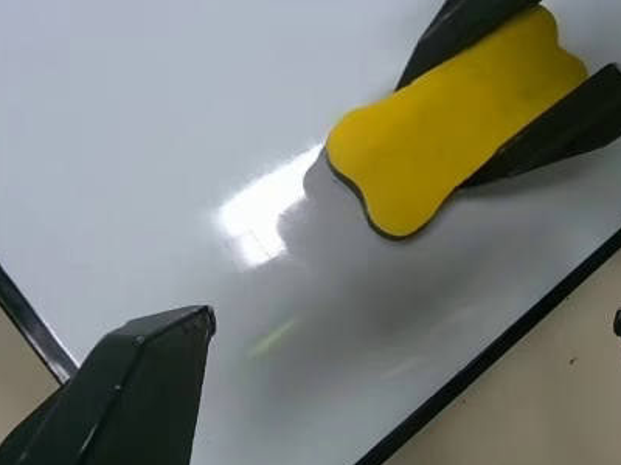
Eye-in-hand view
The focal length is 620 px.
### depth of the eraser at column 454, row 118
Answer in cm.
The camera is 15.3 cm from the eraser at column 454, row 118.

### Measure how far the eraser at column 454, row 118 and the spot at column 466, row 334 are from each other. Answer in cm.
Roughly 5.8 cm in a straight line.

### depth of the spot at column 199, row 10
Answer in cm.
It's about 17.4 cm away.

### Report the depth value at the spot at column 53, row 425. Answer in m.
Roughly 0.065 m.

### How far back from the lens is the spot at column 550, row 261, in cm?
Looks like 17.3 cm.

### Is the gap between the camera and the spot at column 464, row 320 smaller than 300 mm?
yes

